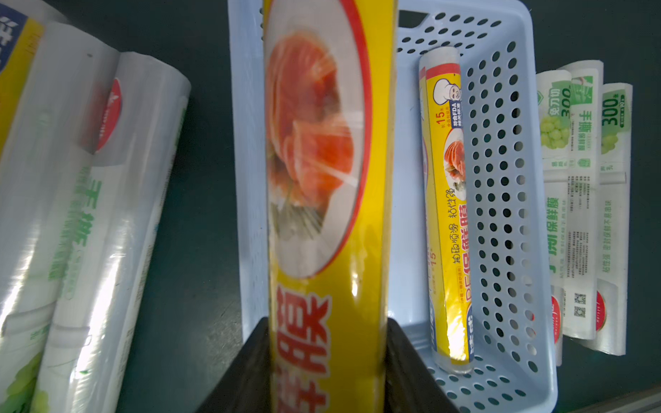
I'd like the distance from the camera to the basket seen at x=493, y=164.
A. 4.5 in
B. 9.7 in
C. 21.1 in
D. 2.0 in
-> B.
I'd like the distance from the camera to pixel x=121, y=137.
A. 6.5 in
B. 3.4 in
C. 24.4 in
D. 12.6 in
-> A.
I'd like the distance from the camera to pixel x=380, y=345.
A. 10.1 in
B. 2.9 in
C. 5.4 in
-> B.
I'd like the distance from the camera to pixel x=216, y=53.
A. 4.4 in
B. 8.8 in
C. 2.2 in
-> B.
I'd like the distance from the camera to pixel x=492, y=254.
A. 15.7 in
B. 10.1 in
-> B.
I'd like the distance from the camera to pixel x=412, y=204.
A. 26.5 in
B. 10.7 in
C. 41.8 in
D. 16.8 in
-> B.
